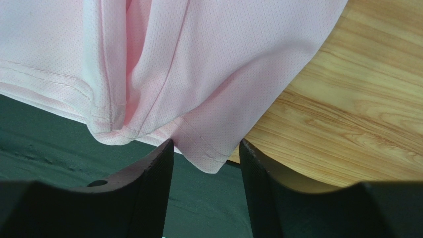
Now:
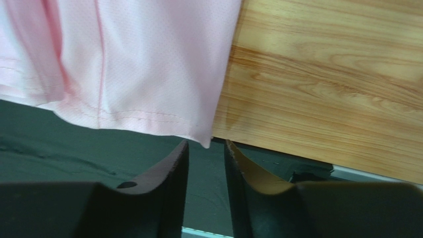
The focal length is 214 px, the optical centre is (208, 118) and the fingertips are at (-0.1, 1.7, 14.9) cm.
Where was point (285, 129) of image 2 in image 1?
[323, 169]
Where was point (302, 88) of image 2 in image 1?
[348, 136]
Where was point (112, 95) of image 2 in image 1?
[161, 119]
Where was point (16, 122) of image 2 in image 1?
[51, 133]
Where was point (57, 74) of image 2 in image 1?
[124, 103]
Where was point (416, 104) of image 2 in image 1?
out of view
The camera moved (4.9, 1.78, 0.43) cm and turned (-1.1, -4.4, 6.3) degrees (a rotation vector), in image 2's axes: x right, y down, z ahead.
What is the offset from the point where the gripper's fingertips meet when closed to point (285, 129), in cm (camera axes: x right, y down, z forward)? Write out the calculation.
Same point in image 1: (323, 169)
Lens distortion: small
Without the rotation = (323, 169) rotated by (1.1, 4.4, -6.3) degrees = (350, 153)
Shift in x = 350 - 285 = 65 px
Pixels from centre = 350 - 208 = 142 px
Depth = (focal length × move right - pixels from centre × move ahead) / shift = (214 × 4.9 - 142 × 0.43) / 65 = (1048.6 - 61.06) / 65 = 987.54 / 65 = 15.2 cm
Right of the camera = (x - centre x) × depth / focal length = (285 - 208) × 15.2 / 214 = 5.5 cm
Down from the camera = (y - centre y) × depth / focal length = (129 - 118) × 15.2 / 214 = 0.8 cm
Offset = (right, down, depth) - fingertips = (5.5, 0.8, 15.2) - (-0.1, 1.7, 14.9) = (5.6, -0.9, 0.3) cm
If I closed now, would that point be between the fingertips? no
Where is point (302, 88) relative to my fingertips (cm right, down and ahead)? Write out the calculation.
Same point in image 1: (348, 136)
Lens distortion: small
Without the rotation = (348, 136) rotated by (1.1, 4.4, -6.3) degrees = (374, 116)
Shift in x = 374 - 302 = 72 px
Pixels from centre = 374 - 208 = 166 px
Depth = (focal length × move right - pixels from centre × move ahead) / shift = (214 × 4.9 - 166 × 0.43) / 72 = (1048.6 - 71.38) / 72 = 977.22 / 72 = 13.6 cm
Right of the camera = (x - centre x) × depth / focal length = (302 - 208) × 13.6 / 214 = 6.0 cm
Down from the camera = (y - centre y) × depth / focal length = (88 - 118) × 13.6 / 214 = -1.9 cm
Offset = (right, down, depth) - fingertips = (6.0, -1.9, 13.6) - (-0.1, 1.7, 14.9) = (6.1, -3.6, -1.3) cm
If I closed now, would that point be between the fingertips? no
